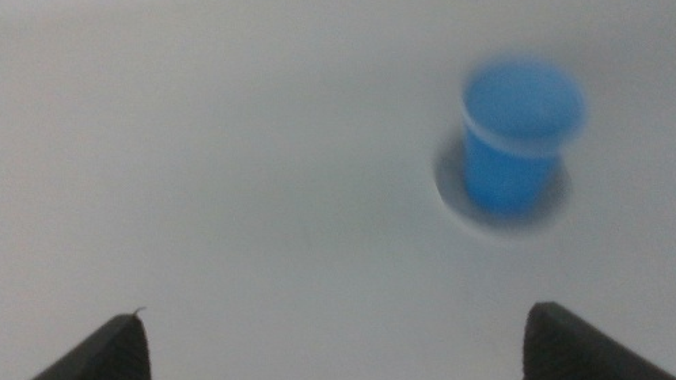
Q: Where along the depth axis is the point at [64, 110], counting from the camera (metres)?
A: about 0.489 metres
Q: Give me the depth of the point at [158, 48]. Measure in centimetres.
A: about 52.7 centimetres
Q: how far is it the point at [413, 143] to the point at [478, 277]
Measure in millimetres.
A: about 117 millimetres
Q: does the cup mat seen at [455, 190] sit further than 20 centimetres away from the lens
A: yes
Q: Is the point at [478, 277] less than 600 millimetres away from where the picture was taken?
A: yes
